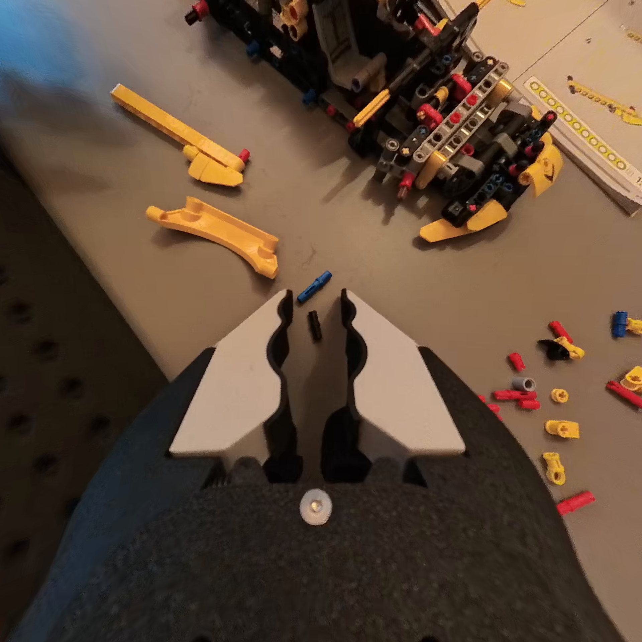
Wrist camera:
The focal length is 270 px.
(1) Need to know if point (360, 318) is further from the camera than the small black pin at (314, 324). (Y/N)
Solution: N
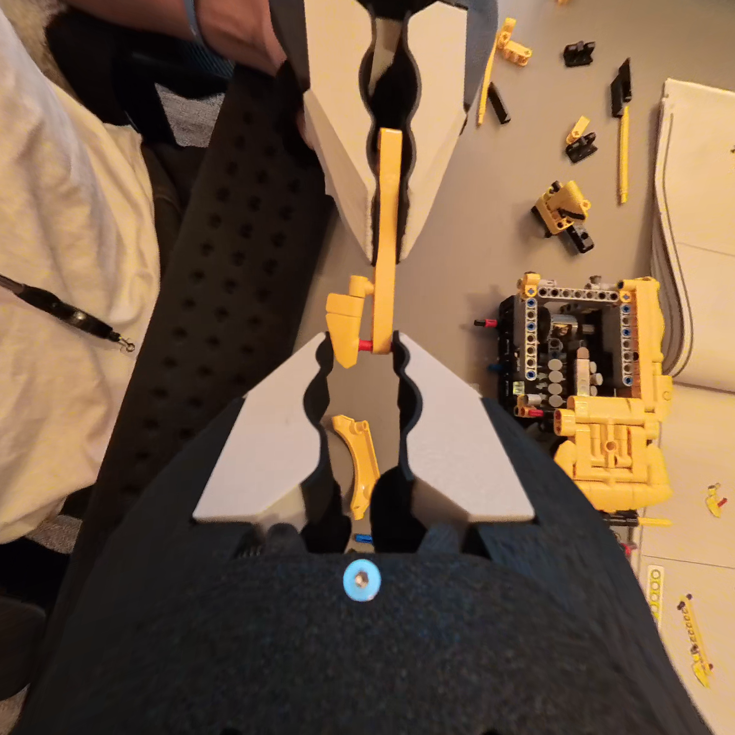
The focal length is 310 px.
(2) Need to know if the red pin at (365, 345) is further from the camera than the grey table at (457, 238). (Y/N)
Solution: N
